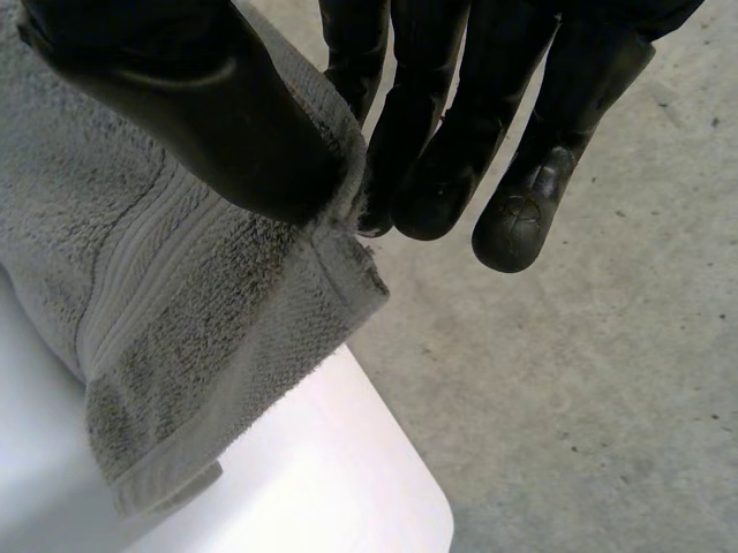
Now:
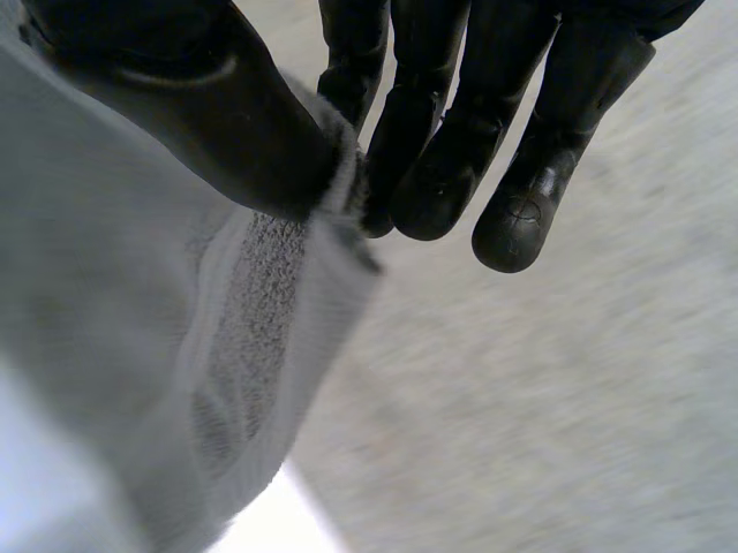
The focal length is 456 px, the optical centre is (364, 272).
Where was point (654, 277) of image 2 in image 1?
[704, 205]
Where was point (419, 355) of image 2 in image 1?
[477, 273]
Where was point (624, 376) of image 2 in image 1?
[665, 295]
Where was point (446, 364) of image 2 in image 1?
[501, 282]
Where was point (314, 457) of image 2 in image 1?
[381, 359]
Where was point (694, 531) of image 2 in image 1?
[716, 430]
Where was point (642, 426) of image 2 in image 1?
[678, 340]
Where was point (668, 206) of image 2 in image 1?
[726, 138]
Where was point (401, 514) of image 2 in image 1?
[455, 408]
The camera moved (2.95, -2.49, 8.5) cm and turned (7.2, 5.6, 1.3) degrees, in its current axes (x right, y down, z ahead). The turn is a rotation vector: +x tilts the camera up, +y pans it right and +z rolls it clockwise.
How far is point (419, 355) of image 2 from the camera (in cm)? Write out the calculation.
Same point in image 1: (477, 273)
Lens distortion: small
Without the rotation = (477, 273) rotated by (-7.2, -5.6, -1.3) degrees = (432, 328)
Parallax in y = 328 - 355 = -27 px
Pixels from centre = 328 - 272 = 56 px
Depth = (focal length * move down - pixels from centre * move ahead) / parallax = (456 * (-2.49) - 56 * 8.5) / (-27) = (-1135.44 - 476) / (-27) = -1611.44 / (-27) = 59.7 cm
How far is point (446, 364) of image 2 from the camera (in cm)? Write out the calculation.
Same point in image 1: (501, 282)
Lens distortion: small
Without the rotation = (501, 282) rotated by (-7.2, -5.6, -1.3) degrees = (456, 336)
Parallax in y = 336 - 364 = -28 px
Pixels from centre = 336 - 272 = 64 px
Depth = (focal length * move down - pixels from centre * move ahead) / parallax = (456 * (-2.49) - 64 * 8.5) / (-28) = (-1135.44 - 544) / (-28) = -1679.44 / (-28) = 60.0 cm
